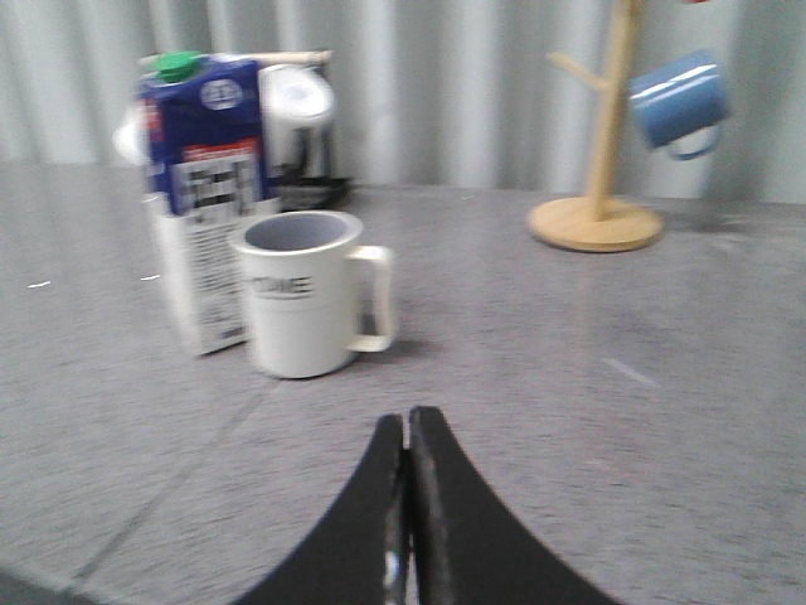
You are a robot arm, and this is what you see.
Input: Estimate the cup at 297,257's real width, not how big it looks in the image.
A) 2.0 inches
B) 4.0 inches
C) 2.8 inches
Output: B) 4.0 inches
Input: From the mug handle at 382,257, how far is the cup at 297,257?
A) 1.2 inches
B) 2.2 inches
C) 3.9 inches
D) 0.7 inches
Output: B) 2.2 inches
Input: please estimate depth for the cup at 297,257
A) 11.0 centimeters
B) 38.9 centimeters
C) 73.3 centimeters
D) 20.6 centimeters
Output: B) 38.9 centimeters
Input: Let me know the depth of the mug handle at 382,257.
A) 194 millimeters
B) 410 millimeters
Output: B) 410 millimeters
